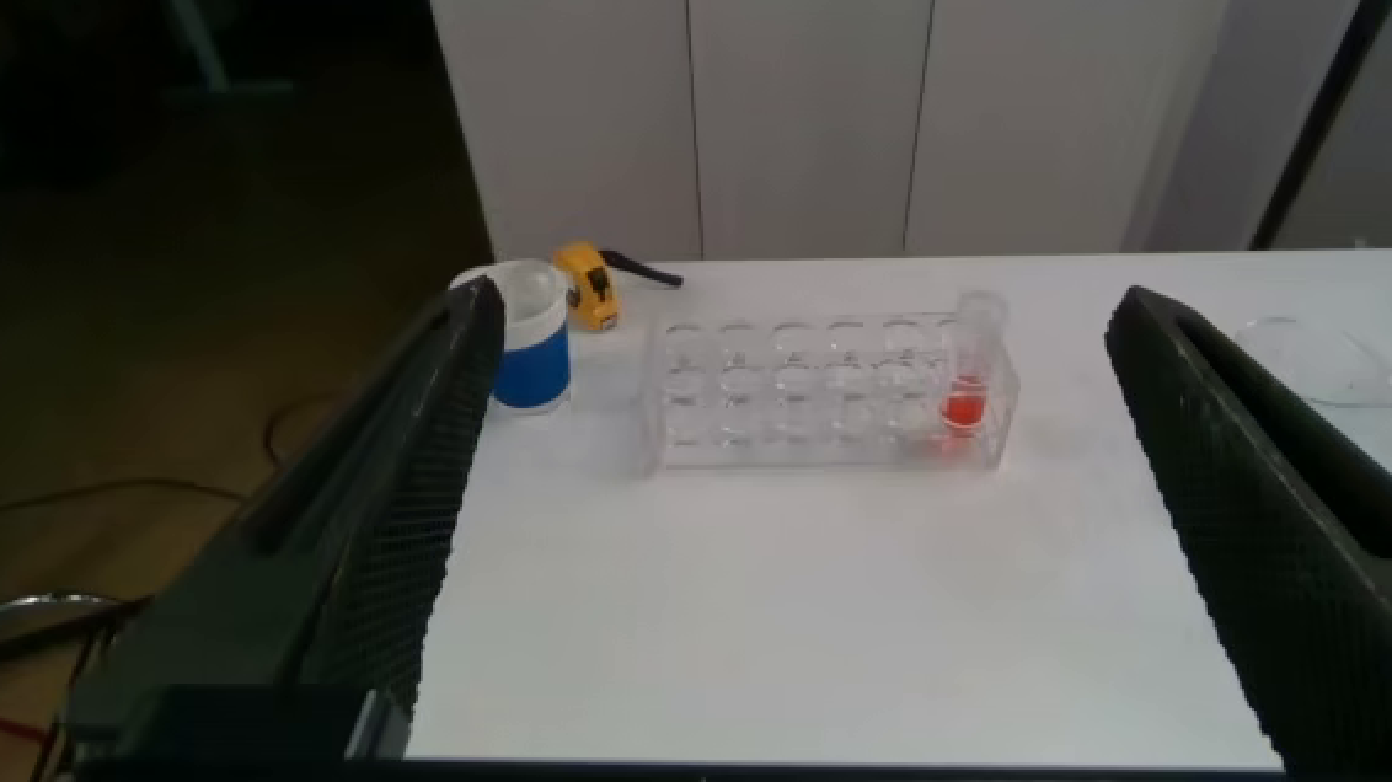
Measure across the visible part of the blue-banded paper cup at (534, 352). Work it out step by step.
Actual span: about 10.9 cm
Edge pixels: (501, 263), (555, 406)
Span in the image = sqrt((555 - 501)^2 + (406 - 263)^2) = 153 px
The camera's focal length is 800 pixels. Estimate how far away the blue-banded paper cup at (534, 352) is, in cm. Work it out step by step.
Distance from the camera = focal length * actual span / span in the image = 800 * 10.9 / 153 = 57.0 cm
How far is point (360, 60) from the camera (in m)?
3.171
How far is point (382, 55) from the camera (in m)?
3.208
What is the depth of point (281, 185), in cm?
243.0
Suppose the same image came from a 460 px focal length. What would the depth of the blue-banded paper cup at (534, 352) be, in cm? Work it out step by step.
Distance from the camera = focal length * actual span / span in the image = 460 * 10.9 / 153 = 32.8 cm
